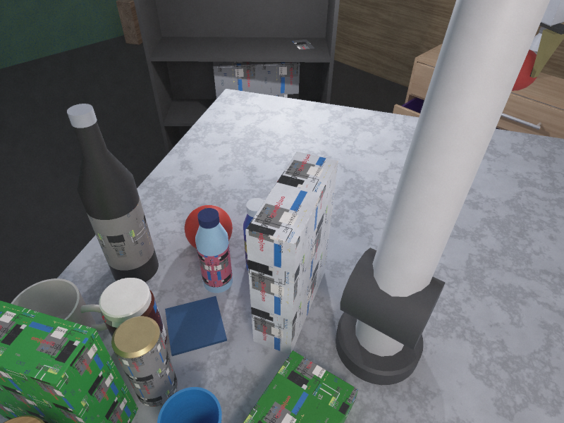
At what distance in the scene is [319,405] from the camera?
19.77 inches

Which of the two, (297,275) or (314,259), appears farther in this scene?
(314,259)

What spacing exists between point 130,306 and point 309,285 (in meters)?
0.24

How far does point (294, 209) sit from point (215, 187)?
0.43 meters

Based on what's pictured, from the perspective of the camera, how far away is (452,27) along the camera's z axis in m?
0.35

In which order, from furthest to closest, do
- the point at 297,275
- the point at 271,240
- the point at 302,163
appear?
the point at 302,163, the point at 297,275, the point at 271,240

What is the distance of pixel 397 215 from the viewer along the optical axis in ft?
1.46

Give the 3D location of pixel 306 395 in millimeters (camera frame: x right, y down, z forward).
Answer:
(30, 228, 511)

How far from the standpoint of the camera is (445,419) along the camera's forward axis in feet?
1.74

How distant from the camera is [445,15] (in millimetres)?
2433

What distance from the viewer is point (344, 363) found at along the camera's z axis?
577mm

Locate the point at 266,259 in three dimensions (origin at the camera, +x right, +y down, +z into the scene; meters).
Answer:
(-0.018, 0.054, 0.472)

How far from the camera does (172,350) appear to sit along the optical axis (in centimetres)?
59.2

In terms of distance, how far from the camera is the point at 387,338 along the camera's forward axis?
20.69 inches

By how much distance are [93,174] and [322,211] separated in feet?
1.00

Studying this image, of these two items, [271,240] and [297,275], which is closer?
[271,240]

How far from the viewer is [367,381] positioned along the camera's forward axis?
56.0 cm

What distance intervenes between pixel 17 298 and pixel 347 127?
0.80 m

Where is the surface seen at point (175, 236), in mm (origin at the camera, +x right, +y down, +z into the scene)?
(-198, 46, 766)

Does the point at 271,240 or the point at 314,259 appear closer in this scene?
the point at 271,240

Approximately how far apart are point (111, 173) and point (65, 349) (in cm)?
24.5

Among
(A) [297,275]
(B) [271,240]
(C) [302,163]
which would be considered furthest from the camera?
(C) [302,163]

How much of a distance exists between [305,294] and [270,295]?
79 millimetres
